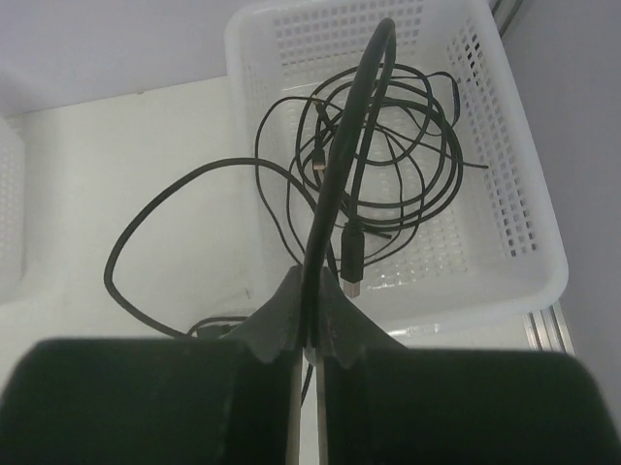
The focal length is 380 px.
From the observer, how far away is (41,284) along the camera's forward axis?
0.45 metres

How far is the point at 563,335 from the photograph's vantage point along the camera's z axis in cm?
40.9

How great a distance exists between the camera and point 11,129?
448 mm

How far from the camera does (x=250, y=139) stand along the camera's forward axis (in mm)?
369

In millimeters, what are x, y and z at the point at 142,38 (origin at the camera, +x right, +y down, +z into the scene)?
(-188, -222, 417)

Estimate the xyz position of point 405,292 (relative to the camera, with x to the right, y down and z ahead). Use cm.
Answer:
(10.3, 6.0, 41.6)

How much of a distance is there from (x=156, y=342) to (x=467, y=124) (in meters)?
0.45

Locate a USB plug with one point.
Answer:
(350, 260)

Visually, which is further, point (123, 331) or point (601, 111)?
point (123, 331)

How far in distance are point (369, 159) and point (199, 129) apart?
0.22 meters

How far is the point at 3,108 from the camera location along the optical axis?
487mm

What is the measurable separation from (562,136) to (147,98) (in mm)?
502

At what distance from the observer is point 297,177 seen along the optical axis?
44.6 cm

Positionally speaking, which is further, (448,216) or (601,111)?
(448,216)

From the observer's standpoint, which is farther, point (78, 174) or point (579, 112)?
point (78, 174)

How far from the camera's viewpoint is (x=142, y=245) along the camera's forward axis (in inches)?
17.77

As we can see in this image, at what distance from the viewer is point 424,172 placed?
1.438 feet

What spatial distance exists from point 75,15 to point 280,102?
0.736 ft
